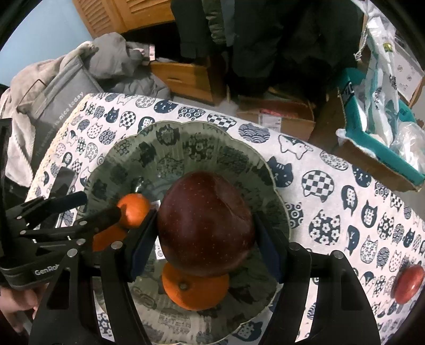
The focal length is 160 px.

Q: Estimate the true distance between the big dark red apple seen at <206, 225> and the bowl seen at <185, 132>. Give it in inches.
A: 6.0
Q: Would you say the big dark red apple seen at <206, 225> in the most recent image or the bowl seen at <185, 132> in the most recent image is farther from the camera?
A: bowl
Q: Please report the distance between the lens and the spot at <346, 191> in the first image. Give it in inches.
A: 5.4
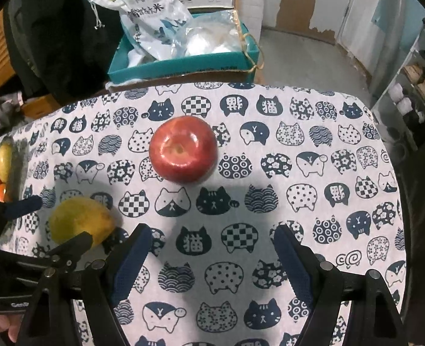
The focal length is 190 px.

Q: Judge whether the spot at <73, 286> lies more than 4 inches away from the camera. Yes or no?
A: No.
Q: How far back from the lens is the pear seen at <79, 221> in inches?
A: 5.8
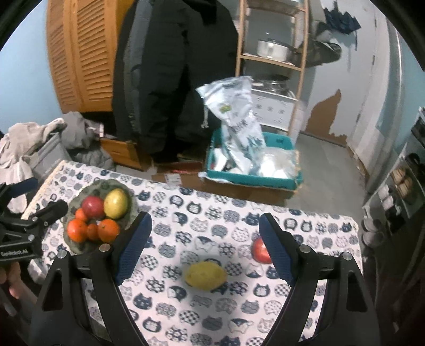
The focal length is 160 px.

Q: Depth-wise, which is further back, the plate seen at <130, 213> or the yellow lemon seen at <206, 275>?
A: plate
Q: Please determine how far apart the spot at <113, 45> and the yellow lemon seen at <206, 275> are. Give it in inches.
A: 34.6
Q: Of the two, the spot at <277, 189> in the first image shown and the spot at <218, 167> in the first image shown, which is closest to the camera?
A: spot at <277, 189> in the first image shown
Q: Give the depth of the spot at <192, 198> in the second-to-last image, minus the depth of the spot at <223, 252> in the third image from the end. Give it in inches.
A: 5.1
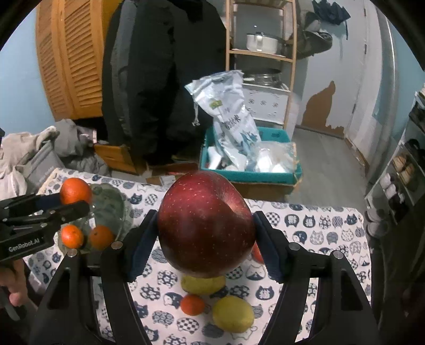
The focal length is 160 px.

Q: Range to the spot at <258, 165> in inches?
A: 21.0
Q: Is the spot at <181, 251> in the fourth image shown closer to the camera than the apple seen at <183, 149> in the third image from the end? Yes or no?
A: Yes.
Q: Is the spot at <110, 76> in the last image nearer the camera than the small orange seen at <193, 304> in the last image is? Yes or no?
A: No.
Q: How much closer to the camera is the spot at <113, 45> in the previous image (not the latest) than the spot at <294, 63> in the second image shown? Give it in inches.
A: 17.3
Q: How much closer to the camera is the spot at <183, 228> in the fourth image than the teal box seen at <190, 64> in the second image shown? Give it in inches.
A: 10.5
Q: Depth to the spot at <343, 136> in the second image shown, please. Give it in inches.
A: 9.0
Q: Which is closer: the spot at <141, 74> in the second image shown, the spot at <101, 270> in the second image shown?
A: spot at <101, 270> in the second image shown
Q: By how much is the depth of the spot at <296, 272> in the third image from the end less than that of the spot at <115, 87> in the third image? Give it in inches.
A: 19.4
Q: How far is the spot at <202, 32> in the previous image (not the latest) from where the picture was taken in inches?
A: 17.7
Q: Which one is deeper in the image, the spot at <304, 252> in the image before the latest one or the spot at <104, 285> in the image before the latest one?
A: spot at <304, 252> in the image before the latest one
